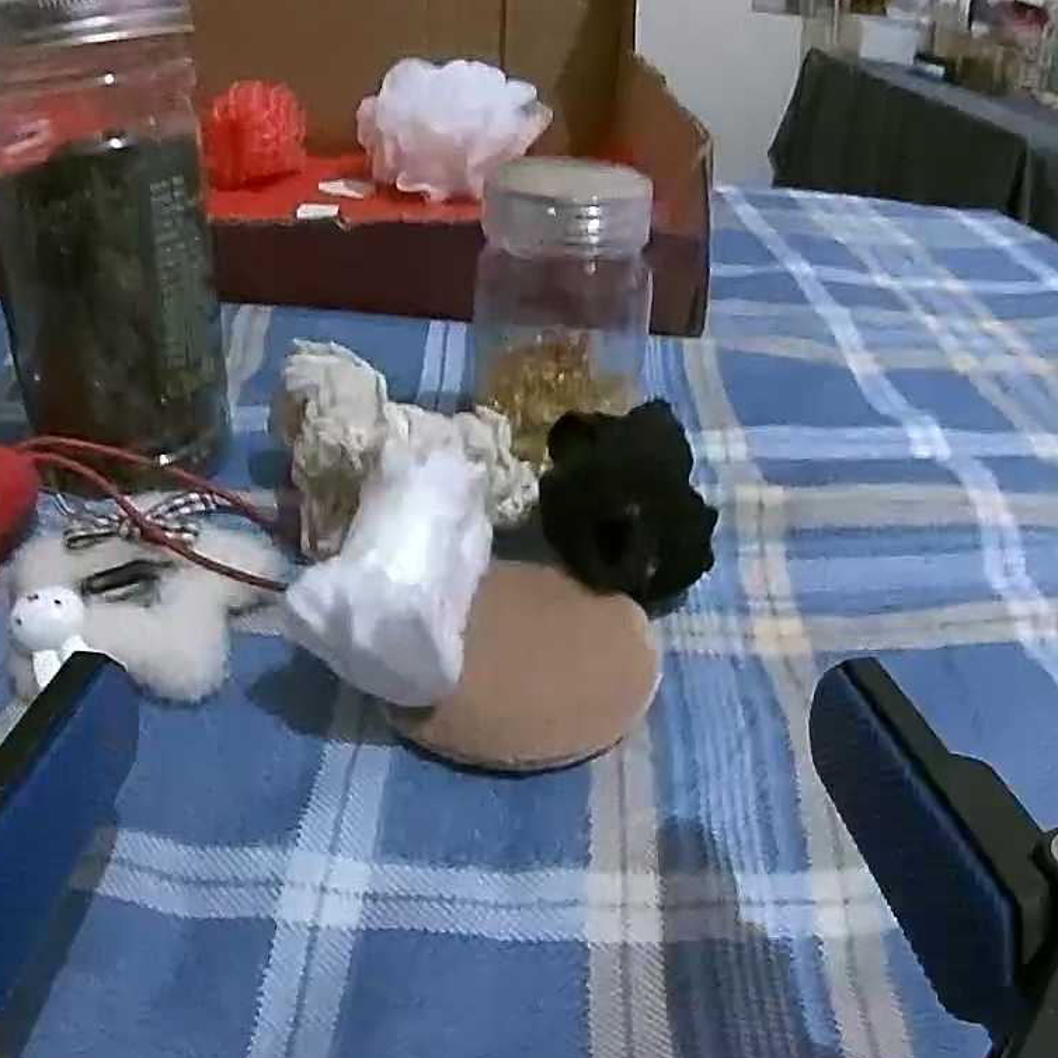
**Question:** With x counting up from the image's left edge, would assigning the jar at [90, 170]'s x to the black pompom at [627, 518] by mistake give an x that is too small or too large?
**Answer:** too small

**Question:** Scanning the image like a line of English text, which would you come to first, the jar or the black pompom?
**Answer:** the jar

